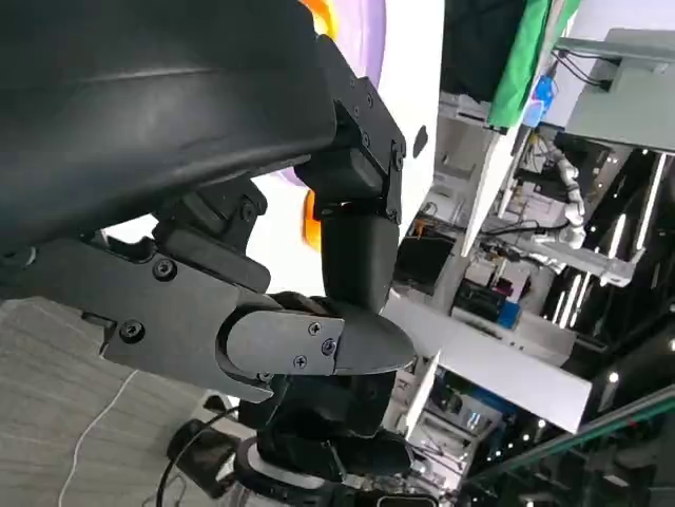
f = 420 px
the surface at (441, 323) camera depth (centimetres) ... 325.2
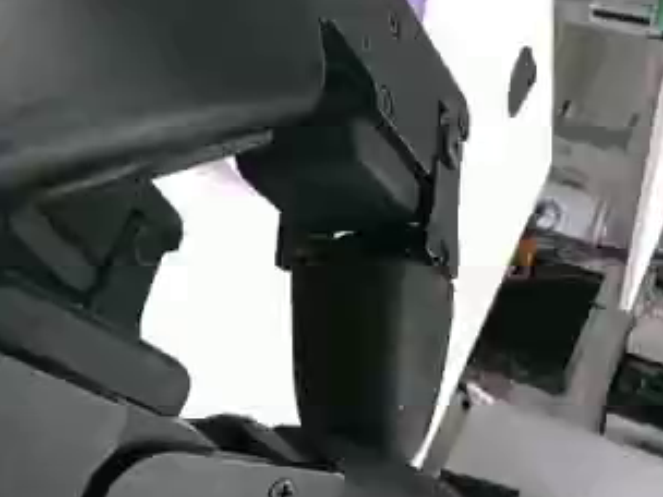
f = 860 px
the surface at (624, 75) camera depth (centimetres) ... 336.1
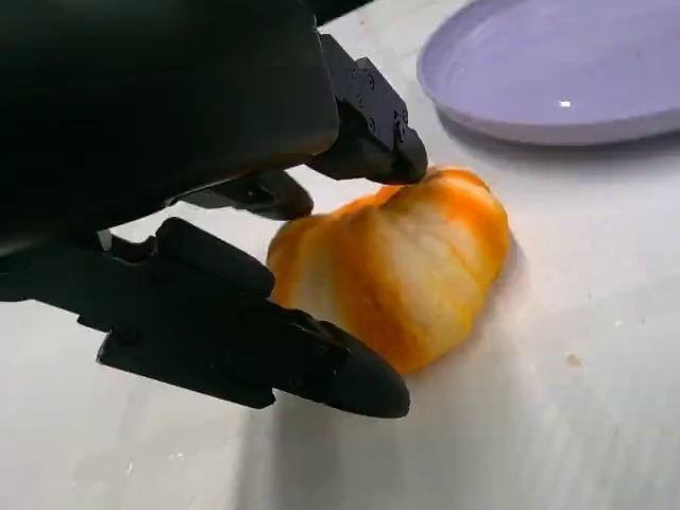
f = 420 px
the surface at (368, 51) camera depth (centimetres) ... 38.9
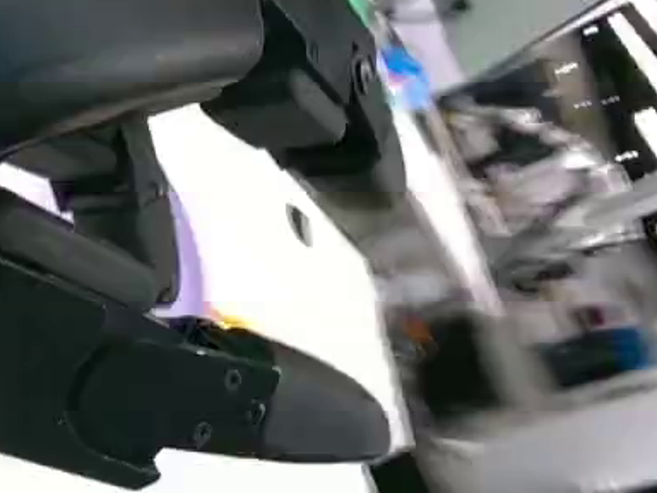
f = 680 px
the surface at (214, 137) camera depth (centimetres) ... 67.2
